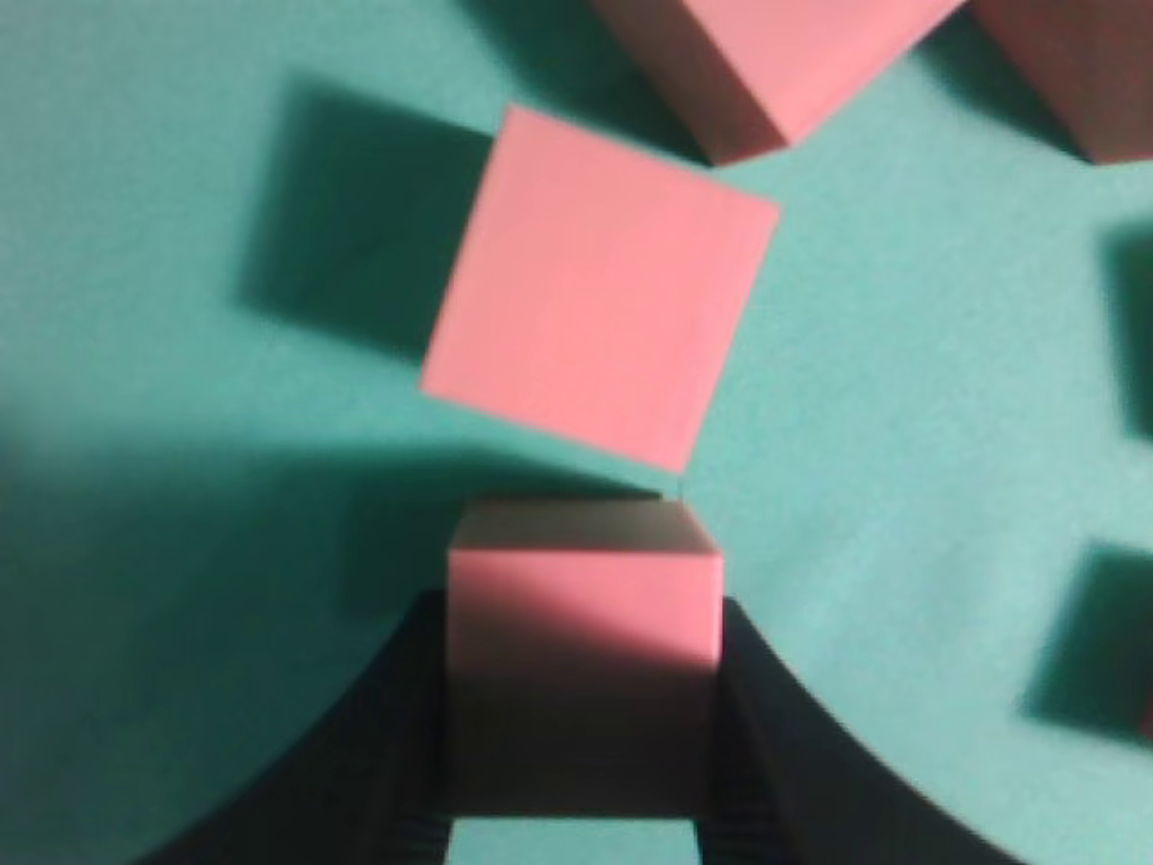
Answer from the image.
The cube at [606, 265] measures 3.0 cm across.
